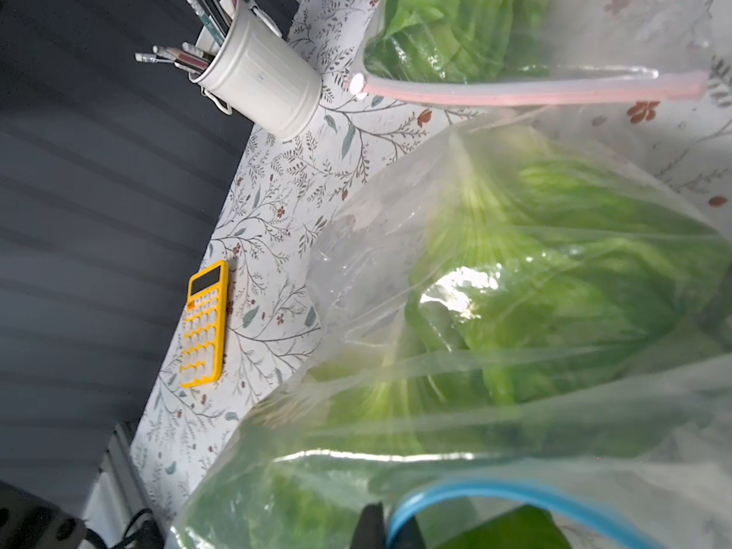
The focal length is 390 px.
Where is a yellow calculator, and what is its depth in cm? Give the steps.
Position in the image: (205, 314)
Edges: (199, 384), (207, 268)
Size in the image = √((207 - 199)² + (384 - 268)²) = 116 px
Real size ≈ 13.8 cm
Depth = focal length × real size / size in the image = 390 × 13.8 / 116 = 46.4 cm
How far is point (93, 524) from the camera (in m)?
0.569
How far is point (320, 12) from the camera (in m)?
0.514
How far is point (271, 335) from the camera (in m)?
0.409
